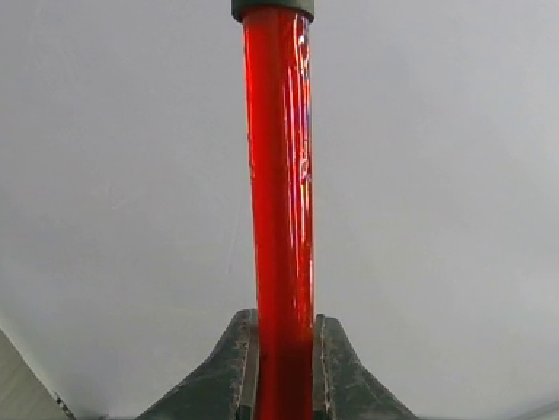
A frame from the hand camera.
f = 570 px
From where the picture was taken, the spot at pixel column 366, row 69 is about 721 millimeters away.
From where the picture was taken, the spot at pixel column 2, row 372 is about 756 millimeters away.
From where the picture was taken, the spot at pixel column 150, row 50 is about 727 millimeters away.
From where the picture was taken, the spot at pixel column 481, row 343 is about 824 millimeters away.
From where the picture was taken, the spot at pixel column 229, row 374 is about 98 millimeters away.
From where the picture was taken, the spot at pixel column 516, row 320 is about 810 millimeters away.
